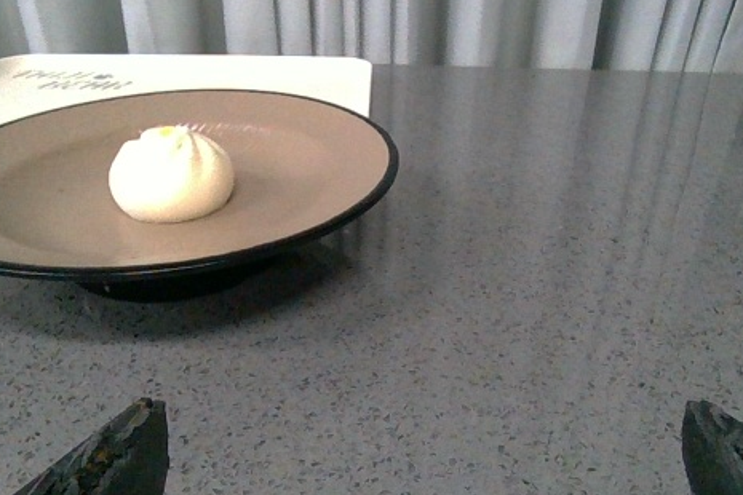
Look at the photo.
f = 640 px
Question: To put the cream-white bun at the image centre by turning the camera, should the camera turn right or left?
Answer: Left.

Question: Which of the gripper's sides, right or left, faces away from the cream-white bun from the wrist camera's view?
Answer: Right.

